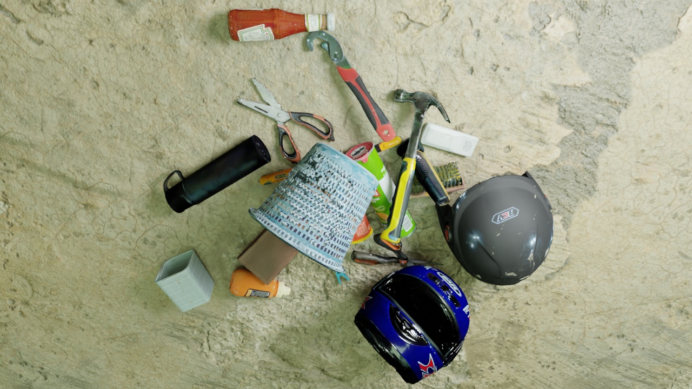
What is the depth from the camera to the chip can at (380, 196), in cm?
111.8
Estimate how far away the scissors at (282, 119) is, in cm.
107.6
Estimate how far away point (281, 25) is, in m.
0.943
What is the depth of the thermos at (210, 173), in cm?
108.7
